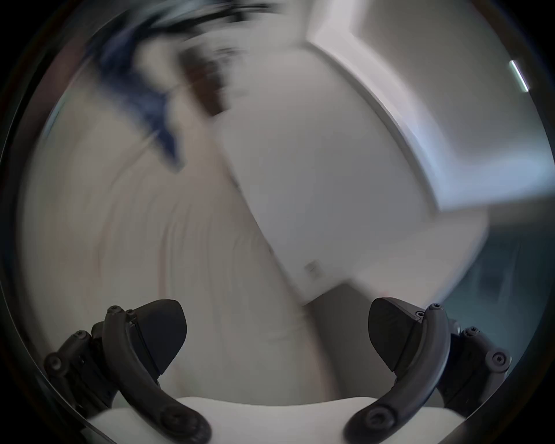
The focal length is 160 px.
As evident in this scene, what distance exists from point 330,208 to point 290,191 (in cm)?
36.9

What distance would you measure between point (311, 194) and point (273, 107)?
0.868 meters

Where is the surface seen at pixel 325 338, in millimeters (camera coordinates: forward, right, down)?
(895, 322, 783)

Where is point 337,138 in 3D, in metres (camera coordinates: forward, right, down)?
(1.263, 0.524, -0.737)

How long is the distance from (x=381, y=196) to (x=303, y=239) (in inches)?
32.94

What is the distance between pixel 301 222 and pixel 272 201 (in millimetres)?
287

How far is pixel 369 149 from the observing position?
127.1cm

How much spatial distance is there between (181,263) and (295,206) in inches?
43.22

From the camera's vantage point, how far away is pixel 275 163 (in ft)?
4.244

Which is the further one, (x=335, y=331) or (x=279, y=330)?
(x=335, y=331)

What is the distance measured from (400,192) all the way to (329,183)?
0.772 m

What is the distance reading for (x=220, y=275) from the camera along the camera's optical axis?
1.504 feet

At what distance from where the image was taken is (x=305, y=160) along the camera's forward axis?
1290mm

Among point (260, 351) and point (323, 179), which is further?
point (323, 179)

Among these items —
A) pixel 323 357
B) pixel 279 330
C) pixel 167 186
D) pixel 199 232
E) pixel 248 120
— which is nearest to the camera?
pixel 167 186

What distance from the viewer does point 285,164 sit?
1.294 m

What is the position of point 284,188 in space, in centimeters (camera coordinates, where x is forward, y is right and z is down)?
(131.6, 5.5, -27.5)

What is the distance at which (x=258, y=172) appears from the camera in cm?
130.0

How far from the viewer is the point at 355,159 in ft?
4.232

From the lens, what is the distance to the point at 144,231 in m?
0.244

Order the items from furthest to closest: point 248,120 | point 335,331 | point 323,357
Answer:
point 248,120 → point 335,331 → point 323,357

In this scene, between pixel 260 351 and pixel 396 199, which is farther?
pixel 396 199

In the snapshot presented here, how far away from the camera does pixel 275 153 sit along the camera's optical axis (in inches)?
50.49
